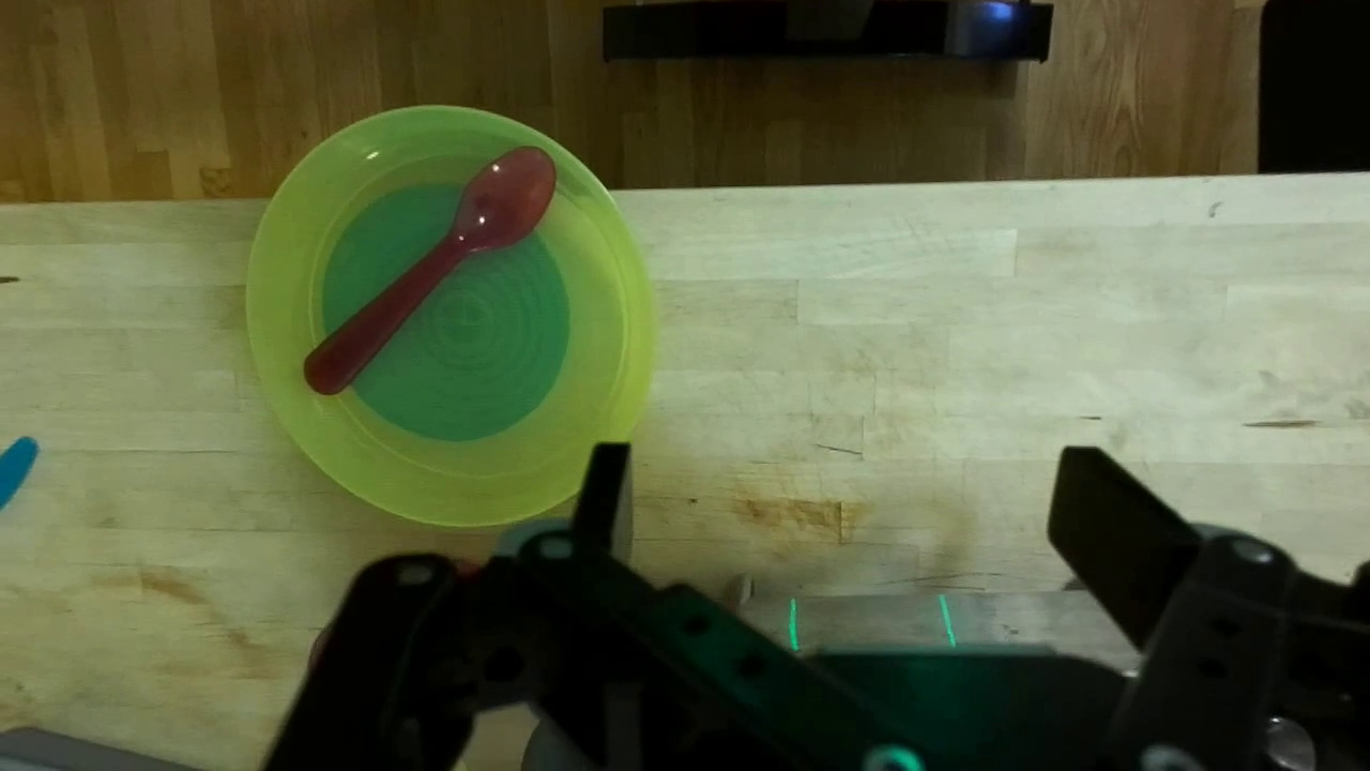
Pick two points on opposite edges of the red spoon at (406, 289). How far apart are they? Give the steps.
Real size ≈ 15.3 cm
Edge pixels: (306, 379), (552, 160)
Size in the image = √((552 − 306)² + (379 − 160)²) = 329 px
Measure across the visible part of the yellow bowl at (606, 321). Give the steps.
Real size ≈ 18.4 cm
Edge pixels: (309, 458), (591, 171)
Size in the image = √((591 − 309)² + (458 − 171)²) = 402 px
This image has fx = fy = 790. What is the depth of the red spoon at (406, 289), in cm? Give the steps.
Distance from the camera = focal length × real size ÷ size in the image = 790 × 15.3 ÷ 329 = 36.7 cm
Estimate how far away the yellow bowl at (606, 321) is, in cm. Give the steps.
Distance from the camera = focal length × real size ÷ size in the image = 790 × 18.4 ÷ 402 = 36.2 cm
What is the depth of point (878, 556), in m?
0.41
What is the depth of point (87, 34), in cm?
132.9
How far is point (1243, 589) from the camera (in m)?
0.10
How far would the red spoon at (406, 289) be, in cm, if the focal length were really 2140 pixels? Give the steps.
Distance from the camera = focal length × real size ÷ size in the image = 2140 × 15.3 ÷ 329 = 99.5 cm
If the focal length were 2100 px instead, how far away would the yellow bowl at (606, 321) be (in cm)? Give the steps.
Distance from the camera = focal length × real size ÷ size in the image = 2100 × 18.4 ÷ 402 = 96.1 cm
